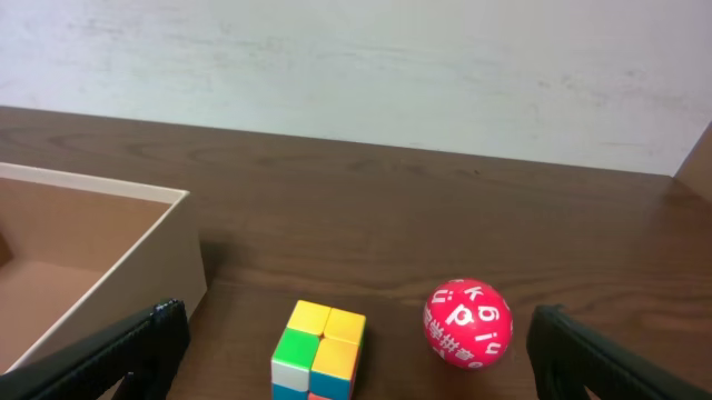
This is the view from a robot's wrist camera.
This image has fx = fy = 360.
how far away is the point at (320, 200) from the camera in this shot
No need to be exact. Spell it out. Eighteen inches
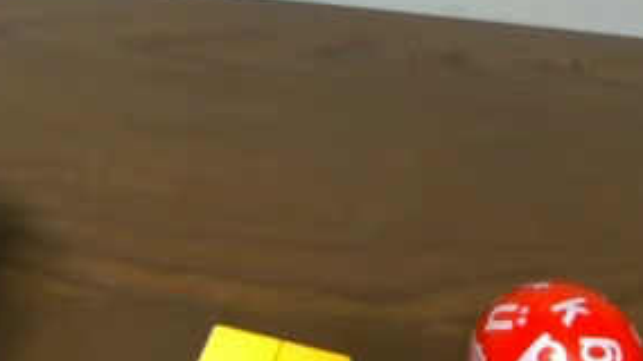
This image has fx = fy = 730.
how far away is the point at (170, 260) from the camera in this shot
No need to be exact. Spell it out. Fourteen inches
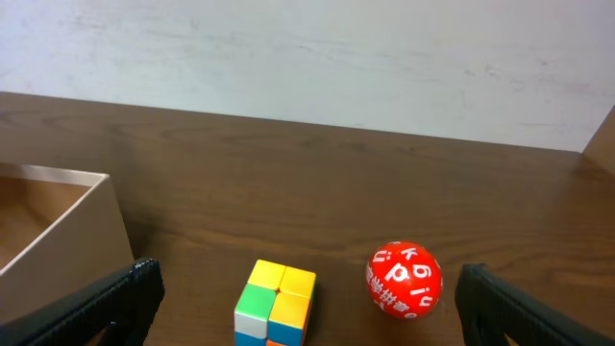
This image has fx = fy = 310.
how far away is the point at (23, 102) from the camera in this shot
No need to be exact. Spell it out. Twenty-three inches
